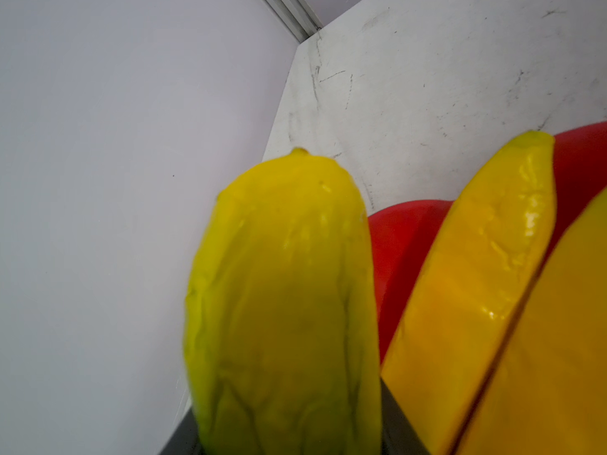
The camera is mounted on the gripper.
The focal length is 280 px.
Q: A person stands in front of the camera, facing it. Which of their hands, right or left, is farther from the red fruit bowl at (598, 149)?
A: right
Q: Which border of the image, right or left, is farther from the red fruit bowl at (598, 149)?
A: left
